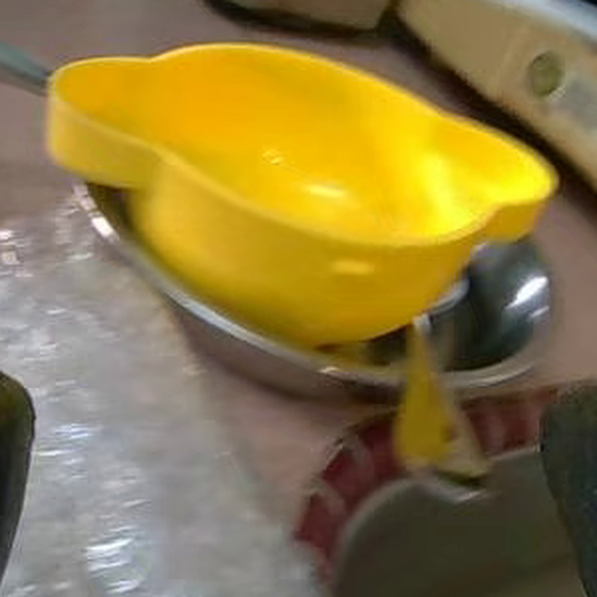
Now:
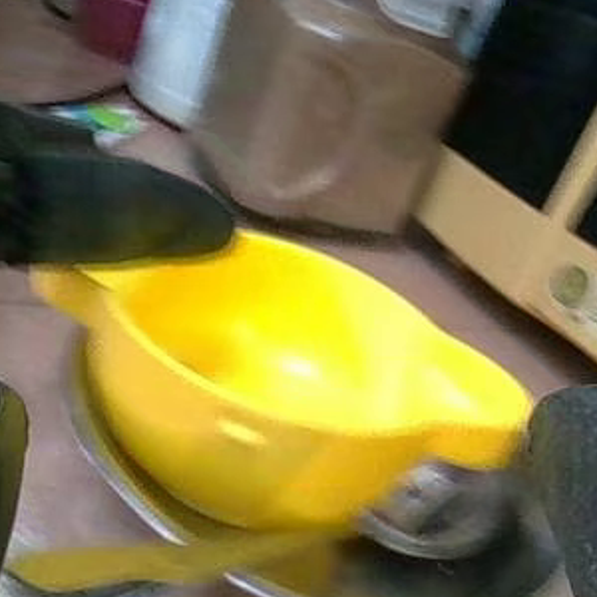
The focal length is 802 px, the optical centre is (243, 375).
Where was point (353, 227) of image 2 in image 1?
[333, 23]
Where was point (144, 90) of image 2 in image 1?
out of view
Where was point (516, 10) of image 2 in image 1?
out of view
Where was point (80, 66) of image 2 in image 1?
out of view
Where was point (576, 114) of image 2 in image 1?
out of view
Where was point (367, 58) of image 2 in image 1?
out of view
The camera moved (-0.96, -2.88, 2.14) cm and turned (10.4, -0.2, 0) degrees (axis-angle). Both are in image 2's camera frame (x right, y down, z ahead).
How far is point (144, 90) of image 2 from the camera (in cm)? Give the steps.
In image 1: out of view, so can't triangulate
Depth ≈ 54.3 cm
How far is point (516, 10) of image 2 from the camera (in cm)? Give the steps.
In image 1: out of view, so can't triangulate
Depth ≈ 39.6 cm
